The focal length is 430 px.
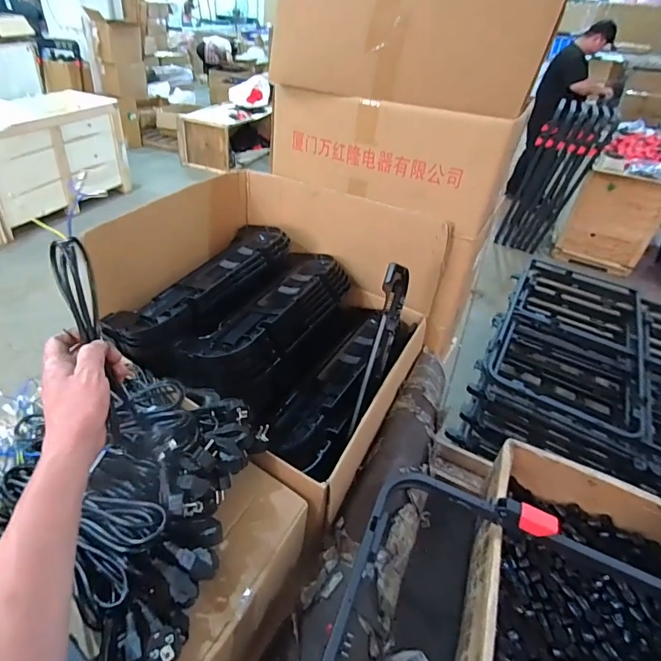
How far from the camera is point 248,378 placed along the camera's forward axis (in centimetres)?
82.3

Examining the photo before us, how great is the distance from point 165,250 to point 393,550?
776mm

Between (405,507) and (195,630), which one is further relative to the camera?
(405,507)

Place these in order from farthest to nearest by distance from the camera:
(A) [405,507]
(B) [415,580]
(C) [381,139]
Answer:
(B) [415,580] → (C) [381,139] → (A) [405,507]

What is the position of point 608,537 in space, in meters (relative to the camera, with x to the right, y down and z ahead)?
(0.526, 0.383, 0.940)

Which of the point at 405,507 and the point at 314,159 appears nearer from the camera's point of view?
the point at 405,507

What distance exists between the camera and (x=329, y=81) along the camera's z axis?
862 mm

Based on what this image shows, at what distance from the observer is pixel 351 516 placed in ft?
2.609

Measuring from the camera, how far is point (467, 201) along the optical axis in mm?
881

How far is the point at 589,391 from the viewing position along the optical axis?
6.369 feet

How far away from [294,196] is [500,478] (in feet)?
2.483

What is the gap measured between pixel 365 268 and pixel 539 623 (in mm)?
753

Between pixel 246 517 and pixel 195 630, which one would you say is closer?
pixel 195 630

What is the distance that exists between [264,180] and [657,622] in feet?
3.756

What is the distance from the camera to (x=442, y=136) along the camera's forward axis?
2.720 ft

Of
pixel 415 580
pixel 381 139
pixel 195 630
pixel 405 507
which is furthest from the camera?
pixel 415 580

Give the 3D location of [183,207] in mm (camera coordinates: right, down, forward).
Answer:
(-357, -301, 972)

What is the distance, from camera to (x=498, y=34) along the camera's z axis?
74.5cm

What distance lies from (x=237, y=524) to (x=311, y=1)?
3.156 feet

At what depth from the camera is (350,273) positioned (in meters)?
1.123

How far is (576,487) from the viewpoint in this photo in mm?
943

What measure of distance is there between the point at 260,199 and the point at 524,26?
0.672 meters

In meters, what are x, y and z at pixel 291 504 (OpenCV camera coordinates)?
(-0.066, 0.264, 0.714)
